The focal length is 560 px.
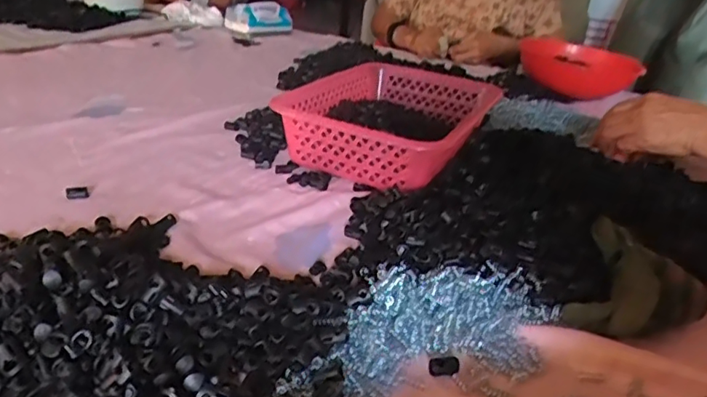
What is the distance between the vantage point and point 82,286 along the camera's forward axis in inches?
14.01

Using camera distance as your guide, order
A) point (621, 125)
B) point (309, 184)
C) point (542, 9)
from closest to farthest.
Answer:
point (309, 184) < point (621, 125) < point (542, 9)

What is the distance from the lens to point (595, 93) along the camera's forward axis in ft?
3.457

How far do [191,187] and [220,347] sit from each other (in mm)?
267

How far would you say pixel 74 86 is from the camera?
809 millimetres

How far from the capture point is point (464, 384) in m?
0.374

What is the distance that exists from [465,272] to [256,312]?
17.3cm

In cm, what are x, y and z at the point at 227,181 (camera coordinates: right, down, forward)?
(-13.8, -1.9, 61.0)

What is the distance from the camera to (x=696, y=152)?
627mm

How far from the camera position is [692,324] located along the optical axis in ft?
1.508

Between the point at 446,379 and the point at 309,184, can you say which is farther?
the point at 309,184

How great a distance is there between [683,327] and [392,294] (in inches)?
9.72

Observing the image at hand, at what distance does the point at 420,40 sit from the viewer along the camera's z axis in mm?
1237

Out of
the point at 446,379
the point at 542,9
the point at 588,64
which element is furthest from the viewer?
the point at 542,9

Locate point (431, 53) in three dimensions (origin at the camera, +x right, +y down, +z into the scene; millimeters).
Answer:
(172, -318, 1224)

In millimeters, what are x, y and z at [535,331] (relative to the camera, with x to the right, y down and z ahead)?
(139, 102, 426)

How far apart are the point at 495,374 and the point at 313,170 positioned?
332 millimetres

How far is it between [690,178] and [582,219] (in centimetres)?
26.7

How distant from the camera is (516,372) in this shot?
39.0 cm

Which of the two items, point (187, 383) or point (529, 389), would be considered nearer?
point (187, 383)

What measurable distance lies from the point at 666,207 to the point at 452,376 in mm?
401

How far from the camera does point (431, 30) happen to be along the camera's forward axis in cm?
120.3

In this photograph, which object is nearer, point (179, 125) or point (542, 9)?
point (179, 125)
